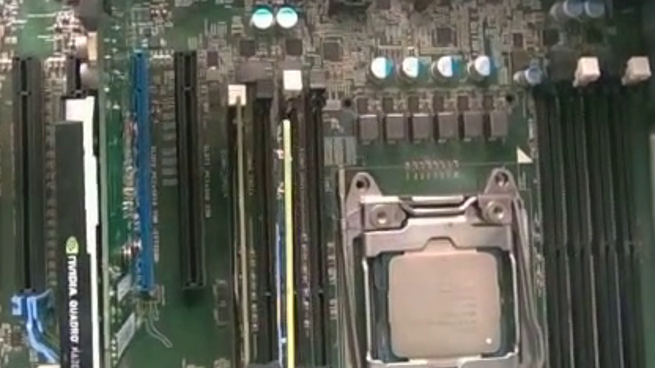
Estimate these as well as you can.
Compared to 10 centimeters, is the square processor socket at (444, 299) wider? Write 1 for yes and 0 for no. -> 0
